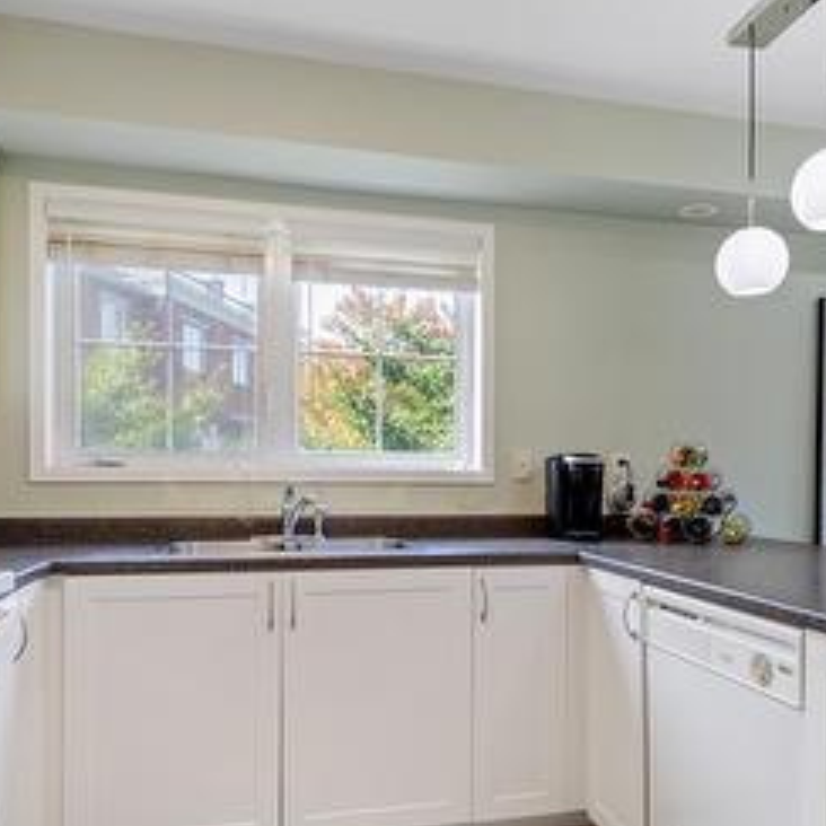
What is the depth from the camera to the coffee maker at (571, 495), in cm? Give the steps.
Edge pixels: (575, 452), (575, 539)
True span parallel to the image plane ≈ 30.6 cm
Span in pixels = 539 - 452 = 87 px
Focal length ≈ 780 px
Depth = focal length · true span / span in pixels = 780 · 30.6 / 87 = 274.3 cm
